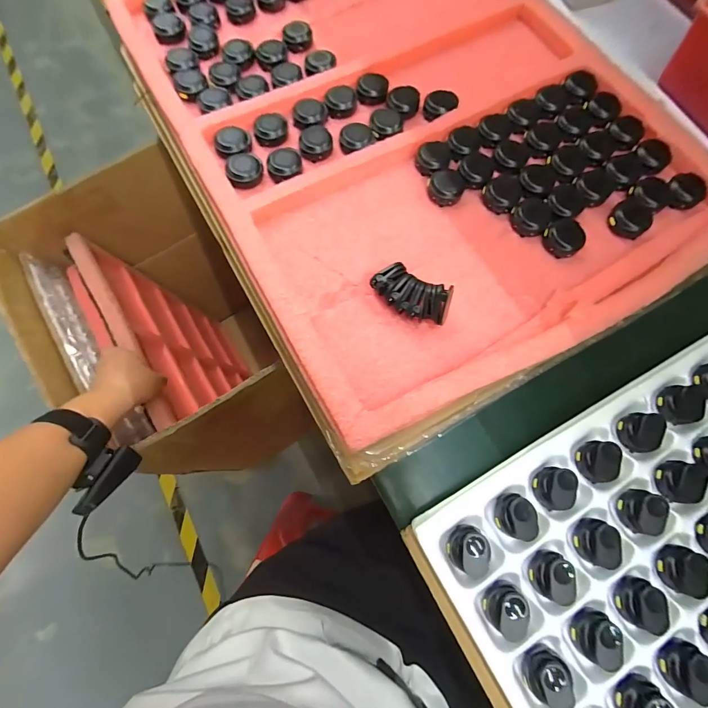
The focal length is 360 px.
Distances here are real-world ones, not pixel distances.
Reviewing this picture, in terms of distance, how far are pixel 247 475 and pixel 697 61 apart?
1106 mm

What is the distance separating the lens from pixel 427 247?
11.47 inches

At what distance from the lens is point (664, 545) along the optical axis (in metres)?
0.270

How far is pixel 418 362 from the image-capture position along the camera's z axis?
26.3cm

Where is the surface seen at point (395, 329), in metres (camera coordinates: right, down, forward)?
(0.031, -0.018, 0.271)

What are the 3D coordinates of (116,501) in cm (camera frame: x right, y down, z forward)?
(-62.8, 39.1, 95.7)

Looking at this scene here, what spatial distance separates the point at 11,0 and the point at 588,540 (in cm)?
255.6

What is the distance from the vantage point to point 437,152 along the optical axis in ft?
1.025

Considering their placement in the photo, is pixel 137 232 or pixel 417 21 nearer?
pixel 417 21

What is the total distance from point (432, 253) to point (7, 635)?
135.3 centimetres

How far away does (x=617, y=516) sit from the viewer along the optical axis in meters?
0.275

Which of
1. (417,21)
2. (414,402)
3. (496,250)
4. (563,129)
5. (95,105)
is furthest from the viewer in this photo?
(95,105)

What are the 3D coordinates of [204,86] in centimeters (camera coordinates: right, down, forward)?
(-13.4, -24.0, 32.5)

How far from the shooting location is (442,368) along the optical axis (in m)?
0.260

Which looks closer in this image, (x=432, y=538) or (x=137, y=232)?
(x=432, y=538)

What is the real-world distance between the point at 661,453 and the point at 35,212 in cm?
81.3

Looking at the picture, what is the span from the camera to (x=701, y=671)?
23.3 centimetres

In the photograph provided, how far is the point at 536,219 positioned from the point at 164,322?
0.672 meters

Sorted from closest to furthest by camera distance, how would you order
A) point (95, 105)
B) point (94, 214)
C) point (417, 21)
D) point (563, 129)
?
point (563, 129)
point (417, 21)
point (94, 214)
point (95, 105)

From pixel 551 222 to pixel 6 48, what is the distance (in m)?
2.216

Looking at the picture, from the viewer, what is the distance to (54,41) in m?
1.411

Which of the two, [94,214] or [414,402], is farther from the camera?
[94,214]

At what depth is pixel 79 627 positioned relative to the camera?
2.889 feet
